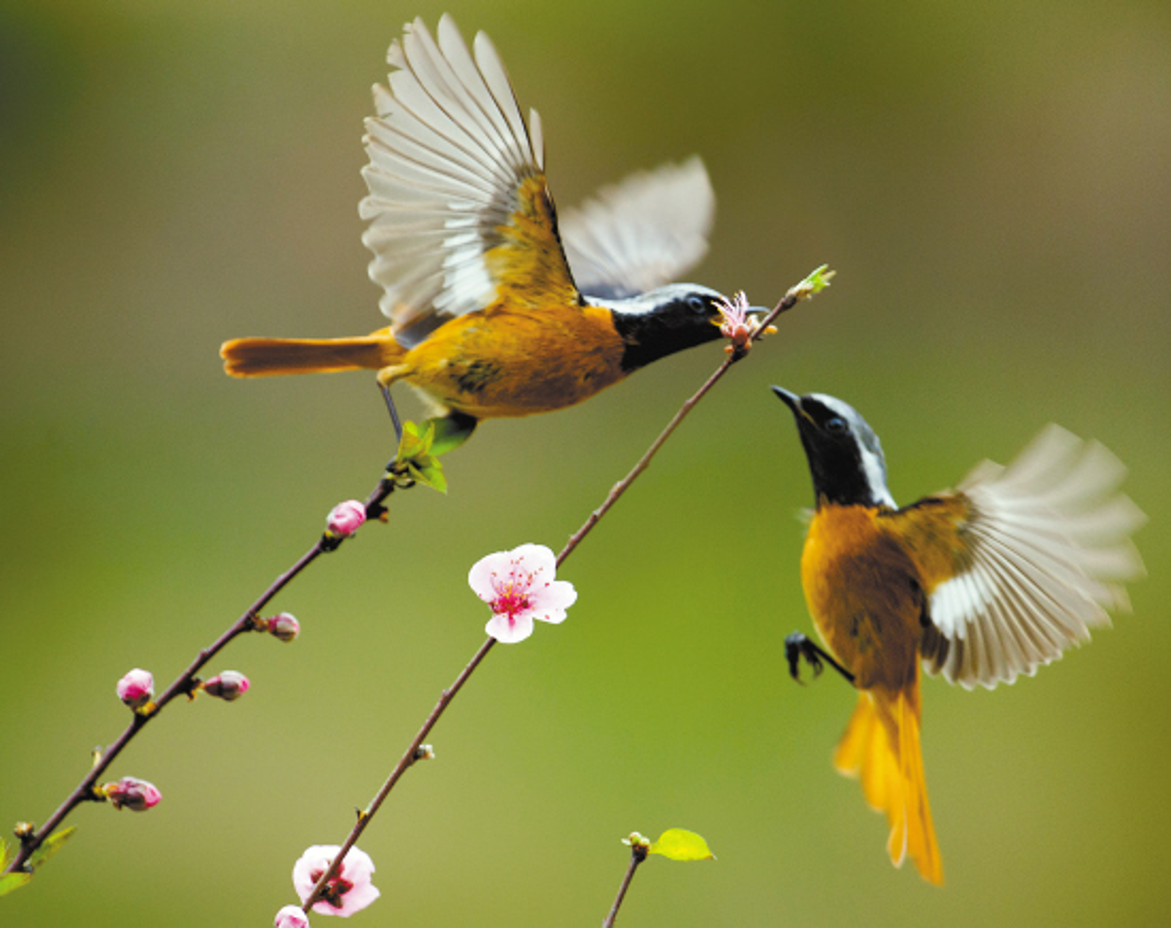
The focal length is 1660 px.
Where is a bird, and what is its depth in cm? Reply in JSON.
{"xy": [501, 254], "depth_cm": 45.6}
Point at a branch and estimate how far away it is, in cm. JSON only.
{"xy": [569, 548], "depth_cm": 37.4}
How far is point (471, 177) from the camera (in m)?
0.440
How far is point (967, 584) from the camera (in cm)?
48.8
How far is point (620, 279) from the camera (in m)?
0.601
